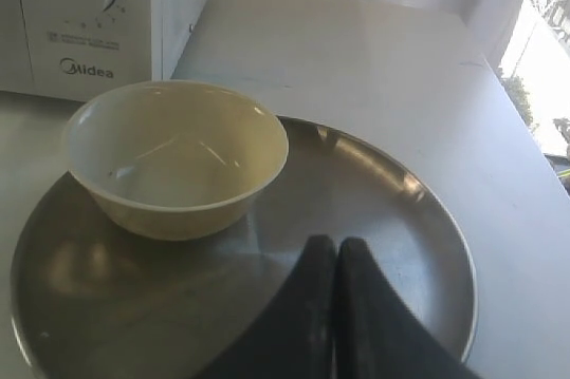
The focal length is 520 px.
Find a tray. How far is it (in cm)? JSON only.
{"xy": [402, 223], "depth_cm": 36.2}
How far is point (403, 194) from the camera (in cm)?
38.2
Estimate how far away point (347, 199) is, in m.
0.374
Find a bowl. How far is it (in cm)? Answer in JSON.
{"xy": [173, 154], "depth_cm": 37.5}
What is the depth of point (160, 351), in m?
0.256
